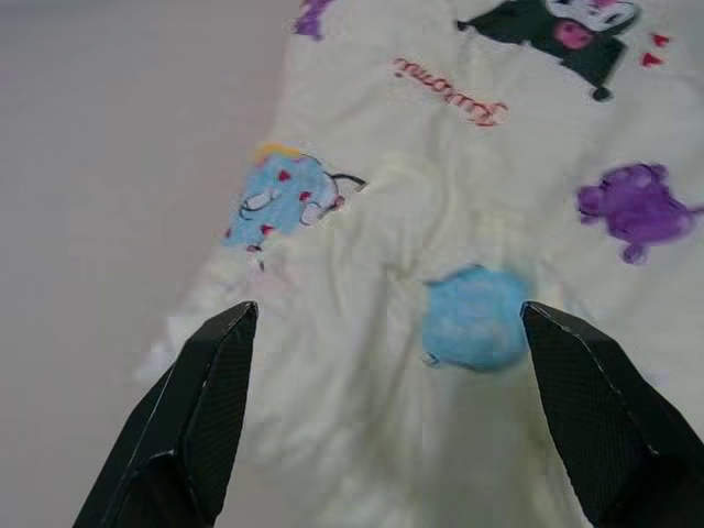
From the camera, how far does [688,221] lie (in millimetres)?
385

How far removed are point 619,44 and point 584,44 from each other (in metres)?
0.04

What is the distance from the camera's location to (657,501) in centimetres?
6.8

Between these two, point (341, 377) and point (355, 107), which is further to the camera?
point (355, 107)

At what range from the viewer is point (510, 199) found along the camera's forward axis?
1.442ft

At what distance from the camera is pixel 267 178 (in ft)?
1.57

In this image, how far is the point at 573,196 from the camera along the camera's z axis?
429 mm

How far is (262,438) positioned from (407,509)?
100 mm

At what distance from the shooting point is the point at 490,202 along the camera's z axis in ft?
1.45

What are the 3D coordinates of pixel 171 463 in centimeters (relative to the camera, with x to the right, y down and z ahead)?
(-2.7, 3.1, 6.7)

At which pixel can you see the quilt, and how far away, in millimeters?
(440,198), 347 millimeters

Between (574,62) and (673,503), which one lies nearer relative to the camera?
(673,503)

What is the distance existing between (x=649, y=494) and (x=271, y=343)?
233mm

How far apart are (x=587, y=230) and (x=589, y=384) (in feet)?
1.22

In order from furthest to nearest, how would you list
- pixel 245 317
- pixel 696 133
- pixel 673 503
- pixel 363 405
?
pixel 696 133 → pixel 363 405 → pixel 245 317 → pixel 673 503

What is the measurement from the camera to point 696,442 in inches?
2.64

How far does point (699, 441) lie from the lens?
6.7 centimetres

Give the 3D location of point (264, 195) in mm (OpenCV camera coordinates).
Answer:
(-91, -66, 474)
